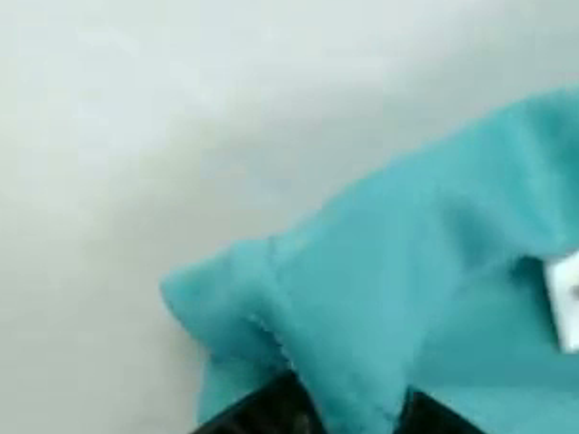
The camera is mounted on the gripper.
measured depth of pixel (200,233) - 6.1in
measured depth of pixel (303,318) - 5.0in
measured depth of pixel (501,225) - 4.9in
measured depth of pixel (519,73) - 5.5in
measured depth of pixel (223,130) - 5.9in
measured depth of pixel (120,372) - 6.5in
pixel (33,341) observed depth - 6.6in
